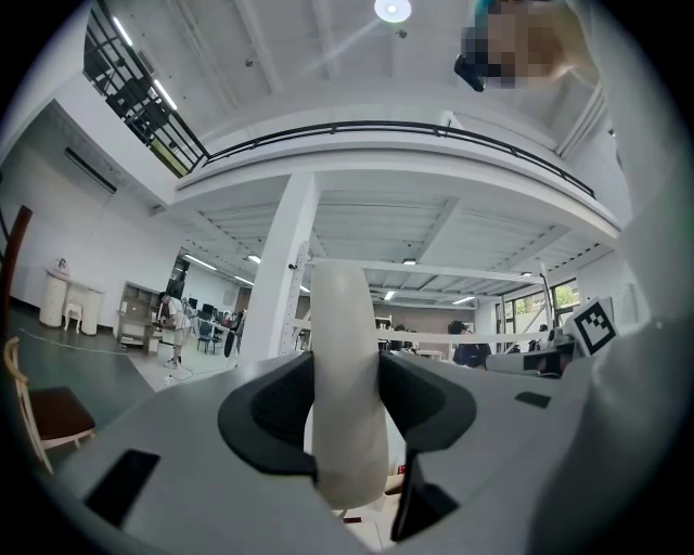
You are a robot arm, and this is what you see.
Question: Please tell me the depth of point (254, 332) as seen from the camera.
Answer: Approximately 0.88 m

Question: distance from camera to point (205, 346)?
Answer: Approximately 3.75 m

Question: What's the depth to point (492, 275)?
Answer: Approximately 0.89 m

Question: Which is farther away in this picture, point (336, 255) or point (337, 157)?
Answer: Point (336, 255)

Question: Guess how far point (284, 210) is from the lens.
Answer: Approximately 1.15 m

